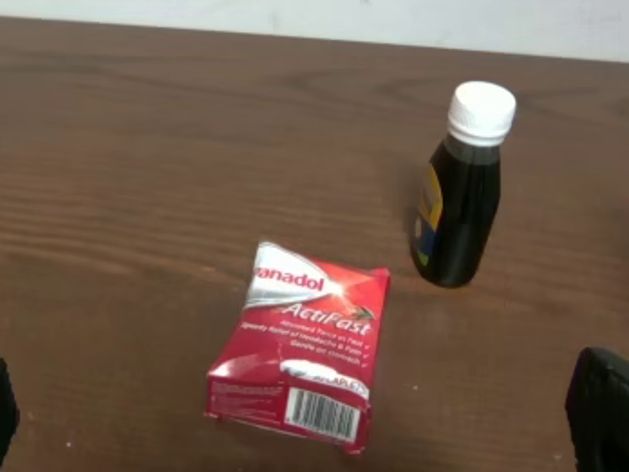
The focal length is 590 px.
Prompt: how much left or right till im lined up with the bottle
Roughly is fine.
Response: Just about 9 centimetres to the right.

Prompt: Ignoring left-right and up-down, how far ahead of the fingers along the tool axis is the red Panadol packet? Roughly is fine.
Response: About 11 centimetres along the axis.

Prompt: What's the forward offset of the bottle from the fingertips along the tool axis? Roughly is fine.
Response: Looks like 19 centimetres.

